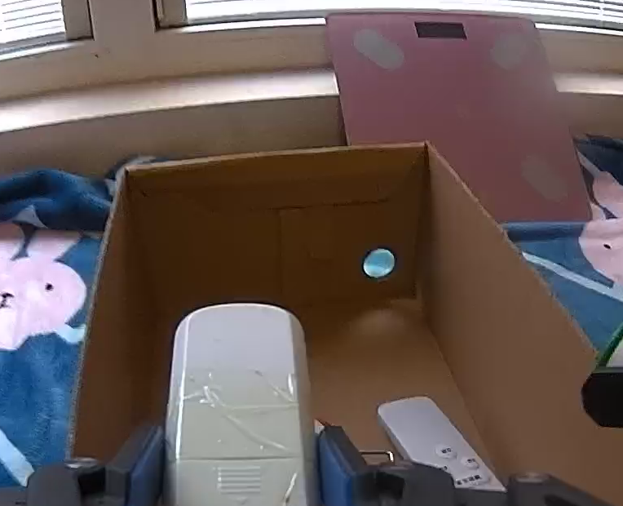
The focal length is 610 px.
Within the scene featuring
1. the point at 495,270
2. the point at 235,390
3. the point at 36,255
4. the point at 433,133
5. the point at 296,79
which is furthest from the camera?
the point at 296,79

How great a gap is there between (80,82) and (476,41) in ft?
1.484

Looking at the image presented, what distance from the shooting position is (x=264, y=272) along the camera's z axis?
0.447 meters

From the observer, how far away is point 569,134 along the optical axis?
24.67 inches

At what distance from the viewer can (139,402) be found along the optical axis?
340 mm

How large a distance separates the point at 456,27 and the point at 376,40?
0.331 ft

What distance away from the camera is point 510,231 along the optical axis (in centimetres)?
56.4

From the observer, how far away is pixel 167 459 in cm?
13.6

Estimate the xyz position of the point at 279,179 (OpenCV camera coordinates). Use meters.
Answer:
(-0.021, -0.050, 0.407)

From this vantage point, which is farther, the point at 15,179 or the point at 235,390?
the point at 15,179

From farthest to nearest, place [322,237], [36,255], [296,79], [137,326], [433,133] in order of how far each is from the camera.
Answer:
[296,79] > [433,133] > [36,255] > [322,237] > [137,326]

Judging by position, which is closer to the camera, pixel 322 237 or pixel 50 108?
pixel 322 237

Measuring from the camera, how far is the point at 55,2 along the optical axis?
618 mm

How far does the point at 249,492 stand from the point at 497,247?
23.2 cm

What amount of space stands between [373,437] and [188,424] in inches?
9.44

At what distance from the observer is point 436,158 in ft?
1.312

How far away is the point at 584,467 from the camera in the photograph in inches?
9.45

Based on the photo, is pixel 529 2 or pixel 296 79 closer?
pixel 296 79

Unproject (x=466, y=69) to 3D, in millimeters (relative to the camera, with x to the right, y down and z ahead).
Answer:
(171, -199, 630)

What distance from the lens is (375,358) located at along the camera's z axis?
16.62 inches

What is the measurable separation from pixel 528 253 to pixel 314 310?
21.6 cm

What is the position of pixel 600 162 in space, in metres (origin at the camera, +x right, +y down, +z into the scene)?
(0.347, -0.110, 0.664)

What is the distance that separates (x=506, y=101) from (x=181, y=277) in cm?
40.4
